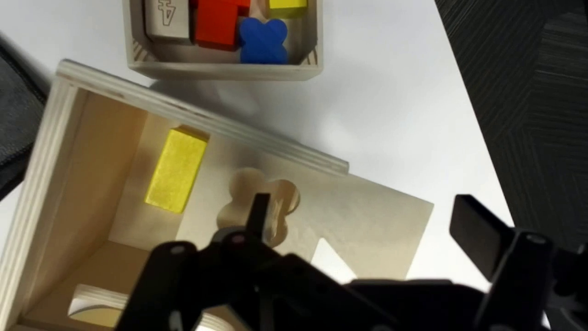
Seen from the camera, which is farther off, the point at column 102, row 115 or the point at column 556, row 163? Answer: the point at column 556, row 163
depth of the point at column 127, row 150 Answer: ~260 millimetres
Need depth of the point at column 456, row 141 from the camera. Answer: ~334 millimetres
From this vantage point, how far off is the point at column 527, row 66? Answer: ~1137 millimetres
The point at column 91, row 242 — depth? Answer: ~251 millimetres
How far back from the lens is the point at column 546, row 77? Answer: ~1153 millimetres
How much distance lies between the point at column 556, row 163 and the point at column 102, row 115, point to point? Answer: ~1462 millimetres
